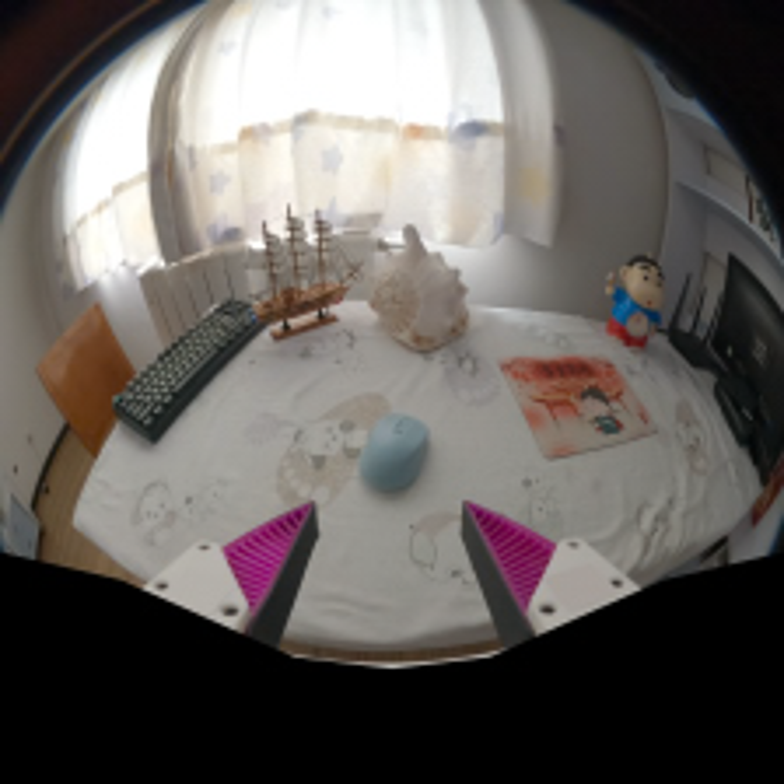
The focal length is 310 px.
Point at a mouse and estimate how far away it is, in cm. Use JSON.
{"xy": [393, 456], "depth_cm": 30.5}
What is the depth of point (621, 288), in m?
0.507
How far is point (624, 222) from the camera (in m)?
0.588
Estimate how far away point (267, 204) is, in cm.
63.0
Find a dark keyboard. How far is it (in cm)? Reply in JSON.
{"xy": [155, 397], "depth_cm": 34.5}
